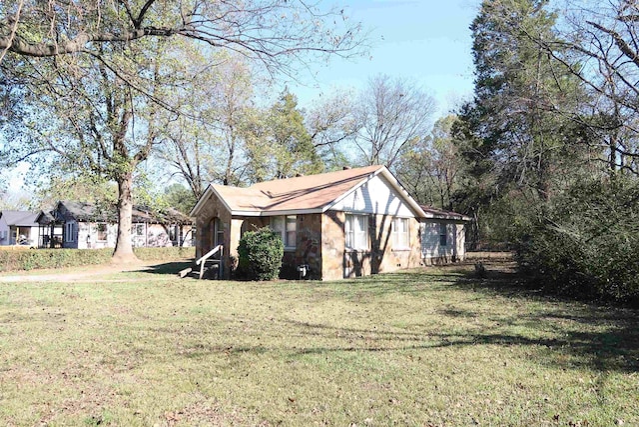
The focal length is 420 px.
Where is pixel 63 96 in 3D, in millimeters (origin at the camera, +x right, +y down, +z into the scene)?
(-4195, -1914, 6824)

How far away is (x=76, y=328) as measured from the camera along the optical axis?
25.0 ft

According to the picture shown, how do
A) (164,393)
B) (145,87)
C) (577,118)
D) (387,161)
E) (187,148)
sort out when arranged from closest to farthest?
(164,393)
(145,87)
(577,118)
(187,148)
(387,161)

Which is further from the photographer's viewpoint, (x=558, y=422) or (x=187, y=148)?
(x=187, y=148)

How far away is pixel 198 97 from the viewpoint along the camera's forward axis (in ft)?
40.7

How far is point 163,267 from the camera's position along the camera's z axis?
2158 cm

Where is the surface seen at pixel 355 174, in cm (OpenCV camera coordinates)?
(162, -173, 1853)

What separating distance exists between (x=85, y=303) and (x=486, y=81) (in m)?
23.7

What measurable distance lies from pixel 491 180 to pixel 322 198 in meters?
10.3

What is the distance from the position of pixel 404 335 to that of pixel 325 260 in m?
8.31

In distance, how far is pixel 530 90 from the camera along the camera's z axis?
44.5ft

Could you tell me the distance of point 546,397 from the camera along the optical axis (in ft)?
14.9

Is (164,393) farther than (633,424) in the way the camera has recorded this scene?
Yes

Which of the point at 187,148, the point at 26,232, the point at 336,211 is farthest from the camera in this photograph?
the point at 26,232

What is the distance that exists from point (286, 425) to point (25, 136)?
56.8ft

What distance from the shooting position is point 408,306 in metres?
9.75

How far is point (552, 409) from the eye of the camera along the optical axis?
13.9ft

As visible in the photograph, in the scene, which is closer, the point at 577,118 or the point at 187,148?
the point at 577,118

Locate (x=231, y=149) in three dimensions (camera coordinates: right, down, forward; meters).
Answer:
(-6.35, -4.59, 29.92)

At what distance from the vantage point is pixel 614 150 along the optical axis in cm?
1278

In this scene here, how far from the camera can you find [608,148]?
13.5 m

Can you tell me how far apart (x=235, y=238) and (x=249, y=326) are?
30.3 feet

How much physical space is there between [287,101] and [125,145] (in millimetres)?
15845
